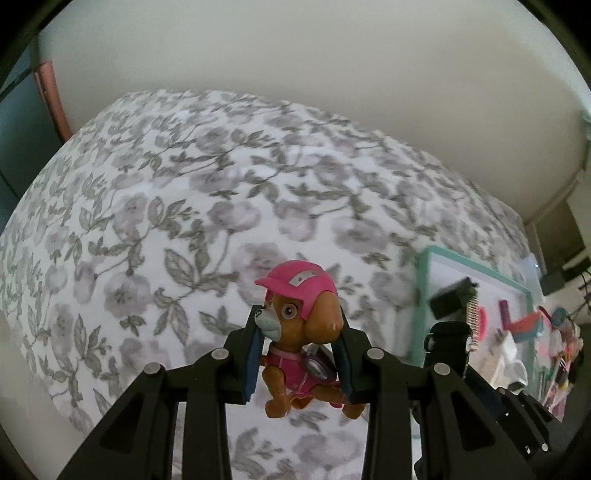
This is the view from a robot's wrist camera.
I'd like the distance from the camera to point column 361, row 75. 0.351 meters
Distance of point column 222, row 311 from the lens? 0.218 meters
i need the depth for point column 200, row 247 0.246 meters
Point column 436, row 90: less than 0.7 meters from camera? yes
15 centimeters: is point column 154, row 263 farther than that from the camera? yes
